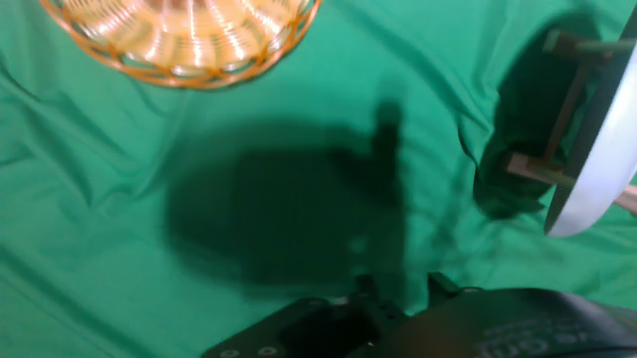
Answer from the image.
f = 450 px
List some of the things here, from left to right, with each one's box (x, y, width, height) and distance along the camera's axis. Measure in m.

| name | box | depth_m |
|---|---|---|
| green cloth | [0, 0, 637, 358] | 0.401 |
| wicker basket | [40, 0, 282, 90] | 0.360 |
| wooden plate stand | [504, 30, 133, 184] | 0.389 |
| white plate | [544, 13, 93, 224] | 0.260 |

